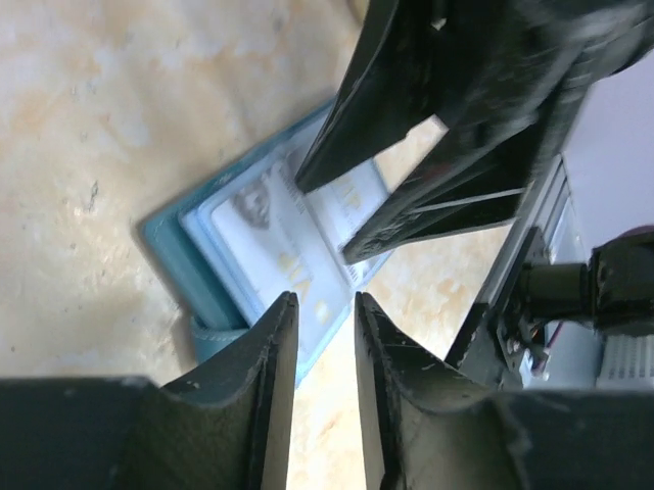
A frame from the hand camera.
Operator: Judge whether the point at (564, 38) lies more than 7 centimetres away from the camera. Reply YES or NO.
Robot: YES
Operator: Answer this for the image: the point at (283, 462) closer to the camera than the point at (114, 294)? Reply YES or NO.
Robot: YES
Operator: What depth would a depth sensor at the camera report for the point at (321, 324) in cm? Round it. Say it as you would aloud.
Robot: Twenty-three centimetres
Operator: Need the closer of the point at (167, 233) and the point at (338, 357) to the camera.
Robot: The point at (167, 233)
